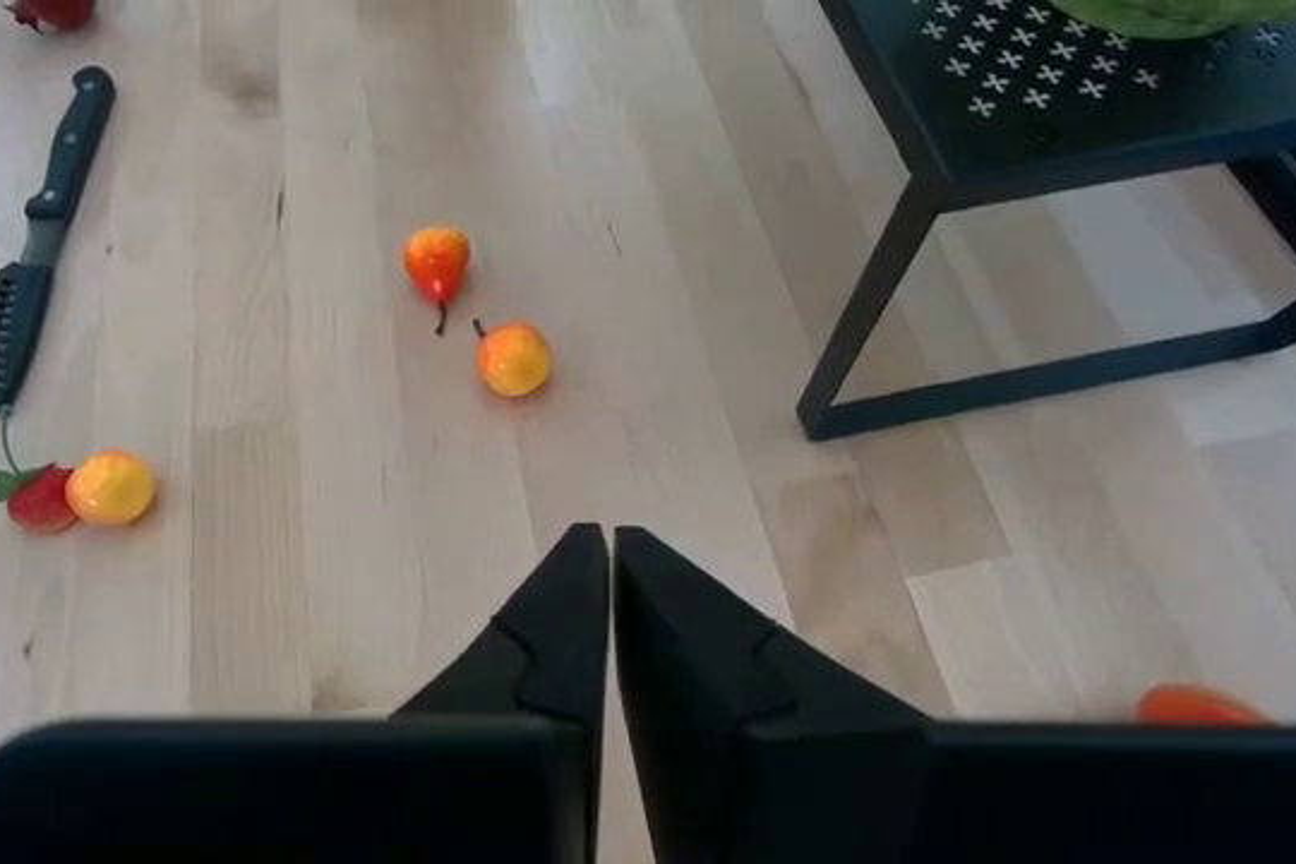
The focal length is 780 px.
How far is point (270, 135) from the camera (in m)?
0.43
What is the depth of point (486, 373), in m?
0.33
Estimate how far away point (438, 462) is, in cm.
33.7
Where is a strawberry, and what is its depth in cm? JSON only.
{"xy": [30, 490], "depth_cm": 31.7}
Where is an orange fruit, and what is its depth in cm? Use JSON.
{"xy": [109, 488], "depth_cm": 30.9}
